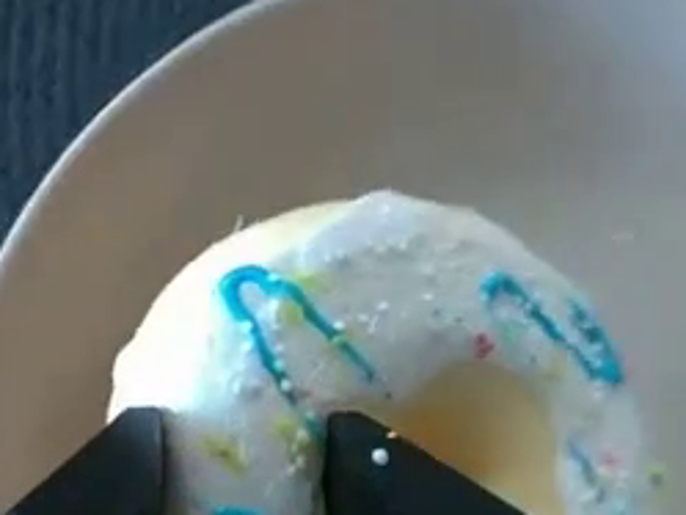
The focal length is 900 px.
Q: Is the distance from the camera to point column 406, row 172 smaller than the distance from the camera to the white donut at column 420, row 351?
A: Nope
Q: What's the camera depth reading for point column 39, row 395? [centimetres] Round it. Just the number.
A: 14
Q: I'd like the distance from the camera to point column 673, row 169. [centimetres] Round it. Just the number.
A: 19
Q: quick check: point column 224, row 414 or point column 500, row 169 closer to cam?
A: point column 224, row 414
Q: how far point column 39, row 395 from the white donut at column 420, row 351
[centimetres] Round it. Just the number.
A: 7
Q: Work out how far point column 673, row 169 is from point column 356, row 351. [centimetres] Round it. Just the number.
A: 11
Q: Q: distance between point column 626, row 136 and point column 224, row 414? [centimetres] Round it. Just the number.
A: 12
